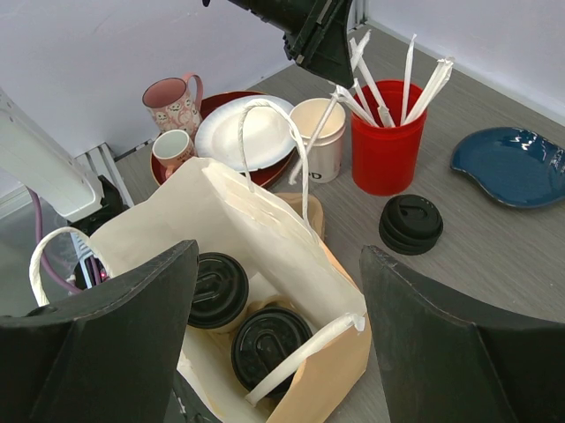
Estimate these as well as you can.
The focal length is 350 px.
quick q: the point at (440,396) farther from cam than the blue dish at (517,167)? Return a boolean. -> false
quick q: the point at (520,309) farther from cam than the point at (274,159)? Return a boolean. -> false
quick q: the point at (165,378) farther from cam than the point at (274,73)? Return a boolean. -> false
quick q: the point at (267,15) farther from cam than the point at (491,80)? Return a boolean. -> false
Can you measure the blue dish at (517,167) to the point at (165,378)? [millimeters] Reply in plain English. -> 619 mm
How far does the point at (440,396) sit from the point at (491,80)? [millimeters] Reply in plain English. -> Around 801 mm.
